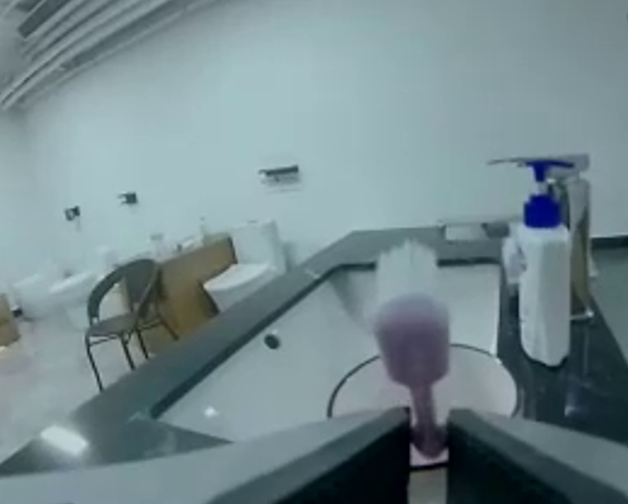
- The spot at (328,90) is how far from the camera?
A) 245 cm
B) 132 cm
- A)
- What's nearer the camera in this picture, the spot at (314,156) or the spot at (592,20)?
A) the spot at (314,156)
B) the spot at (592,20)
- B)
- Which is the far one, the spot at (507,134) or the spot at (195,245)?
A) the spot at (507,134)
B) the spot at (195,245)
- B)
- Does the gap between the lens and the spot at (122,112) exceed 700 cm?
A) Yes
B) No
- B)
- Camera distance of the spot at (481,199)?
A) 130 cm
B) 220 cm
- B)
